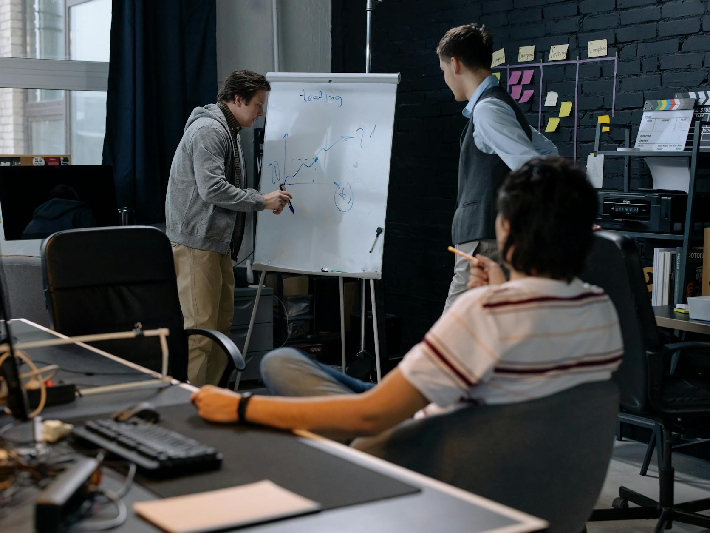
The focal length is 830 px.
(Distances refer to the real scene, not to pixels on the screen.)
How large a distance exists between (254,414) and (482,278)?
0.72 m

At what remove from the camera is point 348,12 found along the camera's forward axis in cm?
527

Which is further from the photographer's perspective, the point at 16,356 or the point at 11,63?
the point at 11,63

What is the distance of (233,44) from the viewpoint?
16.5 feet

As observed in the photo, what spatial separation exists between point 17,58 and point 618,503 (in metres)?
3.62

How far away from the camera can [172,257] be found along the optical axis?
9.04 feet

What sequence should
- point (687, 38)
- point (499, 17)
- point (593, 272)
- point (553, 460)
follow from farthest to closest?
point (499, 17) > point (687, 38) > point (593, 272) > point (553, 460)

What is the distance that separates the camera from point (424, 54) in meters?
4.72

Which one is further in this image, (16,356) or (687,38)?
(687,38)

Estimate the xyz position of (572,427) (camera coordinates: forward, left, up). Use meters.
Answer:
(1.40, -0.37, -0.27)

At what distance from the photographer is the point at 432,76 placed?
15.4 feet

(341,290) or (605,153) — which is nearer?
(605,153)

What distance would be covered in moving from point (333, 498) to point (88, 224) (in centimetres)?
322

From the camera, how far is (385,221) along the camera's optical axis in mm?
4185

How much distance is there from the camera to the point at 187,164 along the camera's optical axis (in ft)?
12.5

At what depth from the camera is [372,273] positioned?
3985 mm

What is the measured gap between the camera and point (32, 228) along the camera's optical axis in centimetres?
397

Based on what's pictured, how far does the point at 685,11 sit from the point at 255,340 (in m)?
2.63

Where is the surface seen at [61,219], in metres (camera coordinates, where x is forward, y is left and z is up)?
(4.02, 1.41, 0.22)

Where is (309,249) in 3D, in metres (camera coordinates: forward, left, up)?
(4.12, 0.23, 0.08)

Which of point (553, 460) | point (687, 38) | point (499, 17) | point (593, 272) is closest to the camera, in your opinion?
point (553, 460)

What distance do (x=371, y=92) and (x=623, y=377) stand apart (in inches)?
80.9

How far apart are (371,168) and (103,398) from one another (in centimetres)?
250
